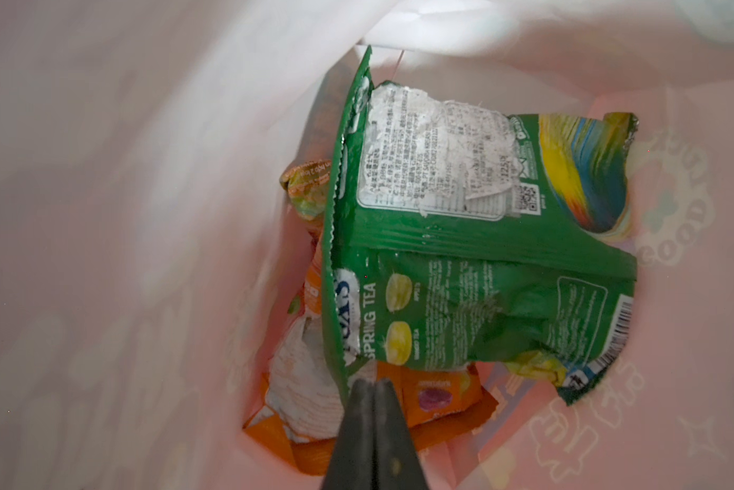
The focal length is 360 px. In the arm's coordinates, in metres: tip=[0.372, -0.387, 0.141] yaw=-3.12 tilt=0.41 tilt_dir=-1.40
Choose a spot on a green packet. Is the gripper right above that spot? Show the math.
Green packet: at (478, 268)
Where the gripper would land: (374, 316)
Offset right in the image ≈ 0.042 m
Offset up in the image ≈ 0.019 m
Image right, in the arm's axes = (cos(yaw), sin(yaw)) = (cos(-3.12), sin(-3.12)) = (-1.000, -0.022)
Image up, in the arm's axes = (-sin(yaw), cos(yaw)) = (0.022, -1.000)
Move = offset right · image right + offset up · image up = 0.042 · (-1.000, -0.022) + 0.019 · (0.022, -1.000) = (-0.042, -0.020) m
New position = tip + move = (0.372, -0.387) + (-0.042, -0.020) = (0.330, -0.407) m
Length of the move = √((-0.042)² + (-0.020)²) = 0.047 m
Lined up (within 0.02 m)? 0.047 ≥ 0.02, so no
